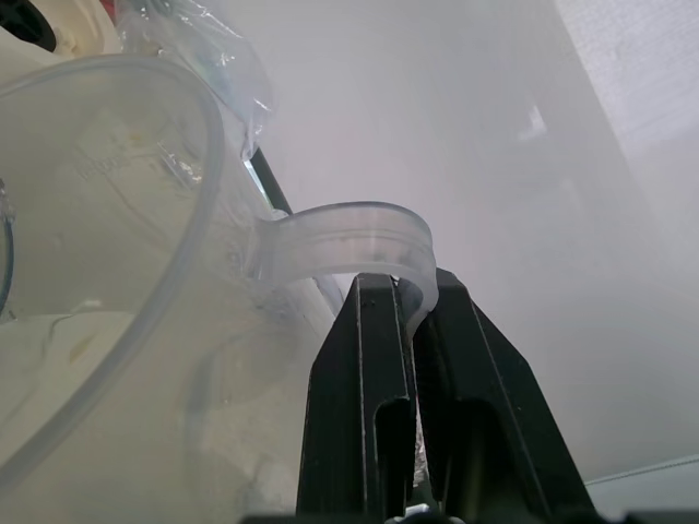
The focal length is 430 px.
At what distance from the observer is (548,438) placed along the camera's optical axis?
0.059 m

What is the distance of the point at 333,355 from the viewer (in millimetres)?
67

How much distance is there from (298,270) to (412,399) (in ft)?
0.105

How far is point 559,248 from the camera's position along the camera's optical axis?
56.9 centimetres

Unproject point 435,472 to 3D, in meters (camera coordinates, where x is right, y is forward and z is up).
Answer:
(0.014, 0.069, -0.034)

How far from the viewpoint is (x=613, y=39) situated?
0.456 meters

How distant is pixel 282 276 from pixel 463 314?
0.033 m

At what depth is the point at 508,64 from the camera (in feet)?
1.600

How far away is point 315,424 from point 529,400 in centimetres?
3.1

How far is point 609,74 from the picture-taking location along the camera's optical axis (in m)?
0.473

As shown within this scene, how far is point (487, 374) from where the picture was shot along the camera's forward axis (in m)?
0.064

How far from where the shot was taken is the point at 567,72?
479mm

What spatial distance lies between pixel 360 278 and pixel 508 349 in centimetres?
2.8

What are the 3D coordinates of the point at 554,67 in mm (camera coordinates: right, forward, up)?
(231, 479, 215)

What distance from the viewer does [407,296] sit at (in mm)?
78

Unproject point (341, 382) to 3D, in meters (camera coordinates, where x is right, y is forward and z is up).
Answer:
(-0.001, 0.063, -0.018)
